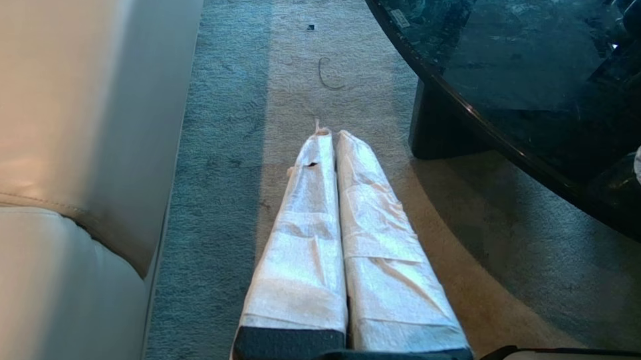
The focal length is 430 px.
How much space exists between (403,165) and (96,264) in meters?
0.608

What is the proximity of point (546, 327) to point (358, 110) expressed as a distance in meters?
0.517

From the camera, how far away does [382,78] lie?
3.154 ft

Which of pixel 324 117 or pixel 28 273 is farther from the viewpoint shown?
pixel 324 117

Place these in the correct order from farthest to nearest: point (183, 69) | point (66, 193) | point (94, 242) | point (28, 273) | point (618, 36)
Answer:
point (183, 69) > point (618, 36) > point (94, 242) > point (66, 193) > point (28, 273)

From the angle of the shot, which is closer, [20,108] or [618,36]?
[20,108]

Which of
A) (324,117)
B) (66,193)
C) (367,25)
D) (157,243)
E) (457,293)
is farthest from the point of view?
(367,25)

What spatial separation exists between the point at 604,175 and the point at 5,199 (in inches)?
19.29

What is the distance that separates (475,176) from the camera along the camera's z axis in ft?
2.799

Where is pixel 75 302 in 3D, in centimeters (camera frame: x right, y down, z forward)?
(-20.4, 10.2, 34.7)

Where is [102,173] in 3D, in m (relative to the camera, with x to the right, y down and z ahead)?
(-0.202, -0.006, 0.386)

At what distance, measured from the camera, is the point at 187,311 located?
709mm

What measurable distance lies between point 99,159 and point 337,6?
82.7 cm

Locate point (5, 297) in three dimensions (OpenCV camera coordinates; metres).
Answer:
(-0.231, 0.087, 0.302)

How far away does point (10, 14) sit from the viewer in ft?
1.336

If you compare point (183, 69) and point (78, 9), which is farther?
point (183, 69)

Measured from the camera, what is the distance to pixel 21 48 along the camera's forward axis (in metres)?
0.393

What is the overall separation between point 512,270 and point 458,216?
125 mm

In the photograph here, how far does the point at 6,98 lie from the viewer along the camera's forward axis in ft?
1.216

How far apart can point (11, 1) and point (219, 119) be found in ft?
1.614

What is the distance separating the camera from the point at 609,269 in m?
0.780

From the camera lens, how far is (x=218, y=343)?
68.9cm

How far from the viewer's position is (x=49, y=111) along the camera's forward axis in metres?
0.372
